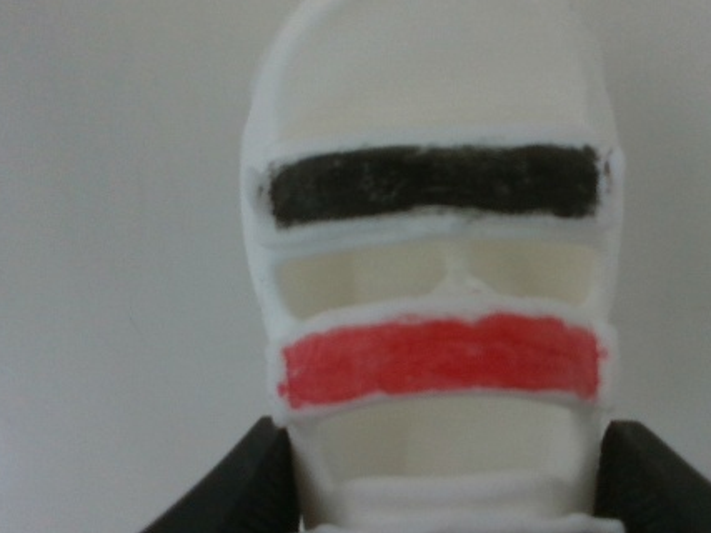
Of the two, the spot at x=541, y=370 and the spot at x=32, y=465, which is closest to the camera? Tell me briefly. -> The spot at x=541, y=370 is nearer.
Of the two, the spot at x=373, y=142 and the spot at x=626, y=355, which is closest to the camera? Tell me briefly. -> The spot at x=373, y=142 is nearer.
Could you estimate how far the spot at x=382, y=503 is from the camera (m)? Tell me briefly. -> Roughly 0.088 m.
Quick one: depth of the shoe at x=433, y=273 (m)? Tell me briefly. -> Roughly 0.088 m.
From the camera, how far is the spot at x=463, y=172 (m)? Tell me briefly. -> Around 0.087 m.
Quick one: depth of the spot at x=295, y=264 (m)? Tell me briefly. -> It's roughly 0.092 m from the lens.
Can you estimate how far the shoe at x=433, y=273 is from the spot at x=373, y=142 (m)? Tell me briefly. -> It comes to 0.017 m.
